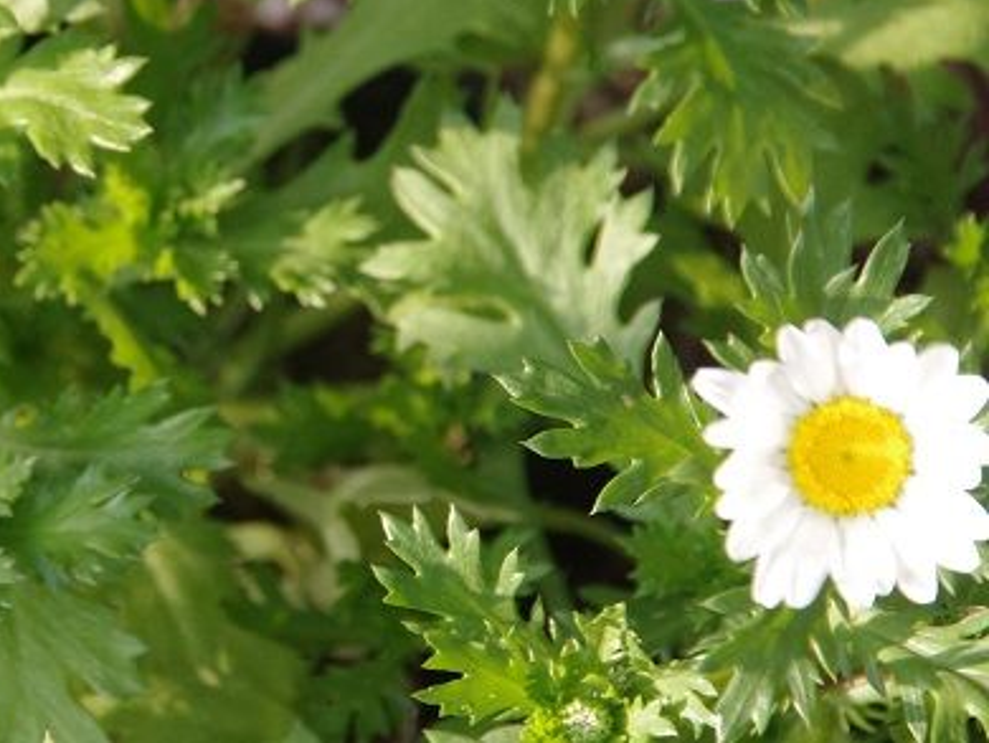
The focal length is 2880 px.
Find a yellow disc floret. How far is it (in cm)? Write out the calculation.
Location: (850, 457)
Edge pixels: (787, 457), (909, 457)
Size in the image = 909 - 787 = 122 px
True size ≈ 1.2 cm
Depth = focal length · true size / size in the image = 2880 · 1.2 / 122 = 28.3 cm
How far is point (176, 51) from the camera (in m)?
0.37
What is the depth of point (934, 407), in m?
0.28
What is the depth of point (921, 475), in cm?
27.6
